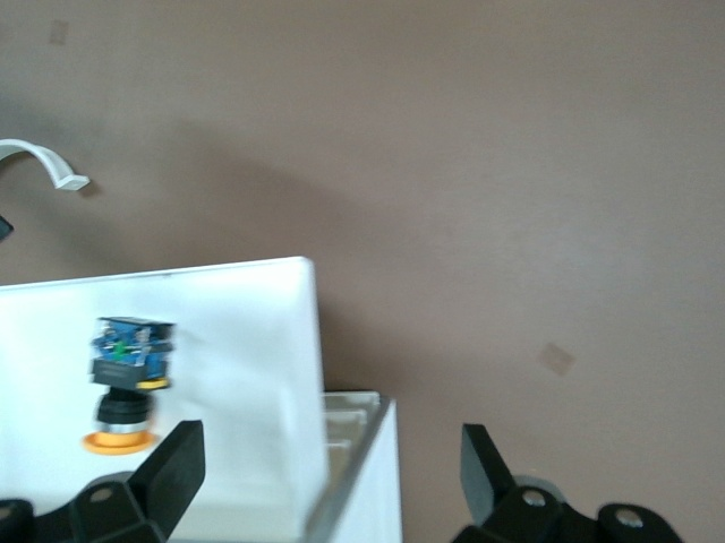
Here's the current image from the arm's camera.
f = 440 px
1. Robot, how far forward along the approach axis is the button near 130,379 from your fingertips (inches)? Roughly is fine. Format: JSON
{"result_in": 4}
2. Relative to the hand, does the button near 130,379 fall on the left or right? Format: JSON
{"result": "left"}
